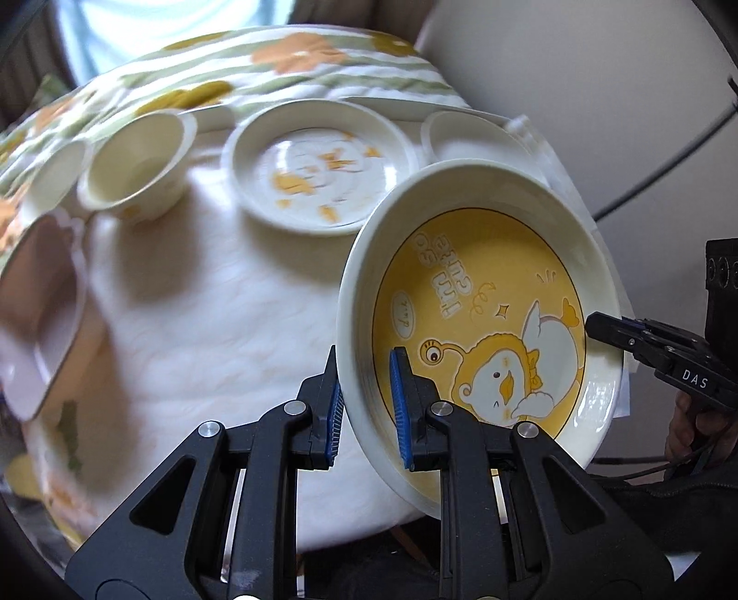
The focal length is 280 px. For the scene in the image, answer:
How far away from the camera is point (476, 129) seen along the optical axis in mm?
324

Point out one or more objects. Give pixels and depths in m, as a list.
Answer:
- small bowl [139,171]: 0.190 m
- tabletop [208,323]: 0.171 m
- yellow duck plate [480,333]: 0.138 m
- patterned plate [318,180]: 0.237 m

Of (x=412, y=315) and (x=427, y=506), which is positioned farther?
(x=412, y=315)

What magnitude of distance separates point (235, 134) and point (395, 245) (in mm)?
193

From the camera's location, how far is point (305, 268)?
204mm

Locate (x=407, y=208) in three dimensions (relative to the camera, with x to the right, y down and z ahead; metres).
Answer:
(0.017, -0.034, 0.126)

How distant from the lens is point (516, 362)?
0.14 meters

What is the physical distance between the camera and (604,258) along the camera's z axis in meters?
0.15

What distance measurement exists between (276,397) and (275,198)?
0.15 m

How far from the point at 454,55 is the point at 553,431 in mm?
1152

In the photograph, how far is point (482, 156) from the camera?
31.3 cm

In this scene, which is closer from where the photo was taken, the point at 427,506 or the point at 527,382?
the point at 427,506

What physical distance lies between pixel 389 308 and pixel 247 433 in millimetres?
80

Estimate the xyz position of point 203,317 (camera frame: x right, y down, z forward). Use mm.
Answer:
(-114, 24, 172)

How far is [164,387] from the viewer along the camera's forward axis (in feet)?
0.48

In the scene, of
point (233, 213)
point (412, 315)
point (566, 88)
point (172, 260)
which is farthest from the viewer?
point (566, 88)

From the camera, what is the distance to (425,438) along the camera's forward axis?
0.224ft

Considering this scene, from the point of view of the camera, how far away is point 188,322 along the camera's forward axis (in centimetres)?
16.8
